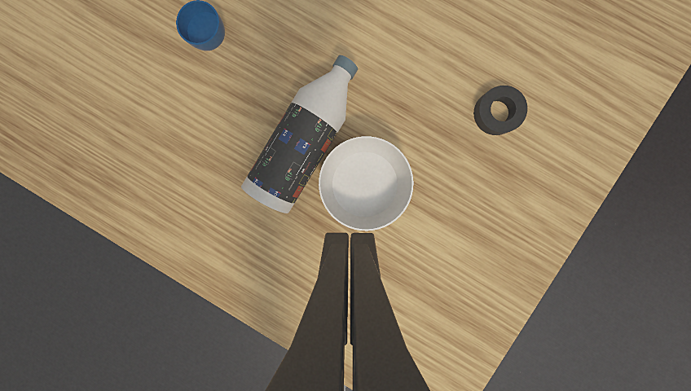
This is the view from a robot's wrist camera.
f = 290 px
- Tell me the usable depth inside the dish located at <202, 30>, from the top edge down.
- roughly 1.9 cm
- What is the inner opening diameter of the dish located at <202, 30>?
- roughly 5.5 cm
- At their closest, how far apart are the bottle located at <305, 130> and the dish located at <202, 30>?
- roughly 14.1 cm
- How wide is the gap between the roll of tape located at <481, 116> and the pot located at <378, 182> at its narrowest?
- roughly 11.9 cm
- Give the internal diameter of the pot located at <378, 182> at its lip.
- roughly 11.0 cm
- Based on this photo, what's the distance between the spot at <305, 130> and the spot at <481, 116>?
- roughly 22.8 cm
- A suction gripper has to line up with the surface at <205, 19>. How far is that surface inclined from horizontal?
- roughly 0°
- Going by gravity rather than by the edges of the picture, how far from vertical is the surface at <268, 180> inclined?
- roughly 90°
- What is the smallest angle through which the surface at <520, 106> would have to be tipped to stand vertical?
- roughly 89°
